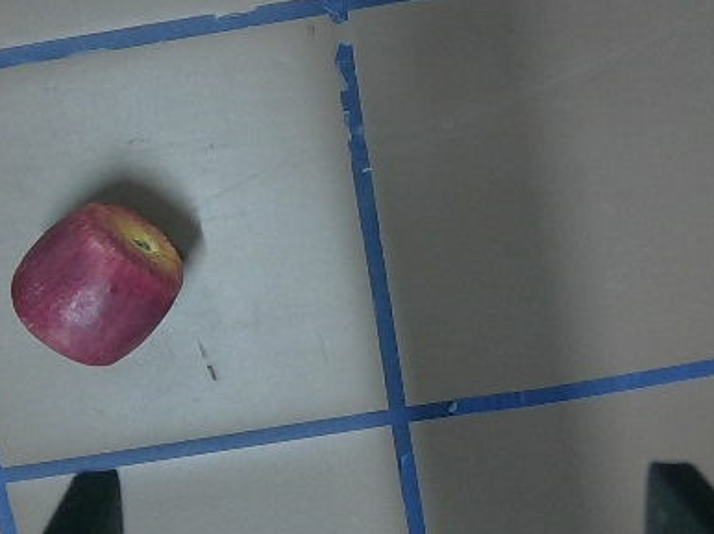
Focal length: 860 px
### how far left-right is the streaky red round apple at (95, 285) relative to the hand
12.1 centimeters to the left

### I need the approach-axis distance from the fingertips to the streaky red round apple at (95, 285).
26.8 centimeters

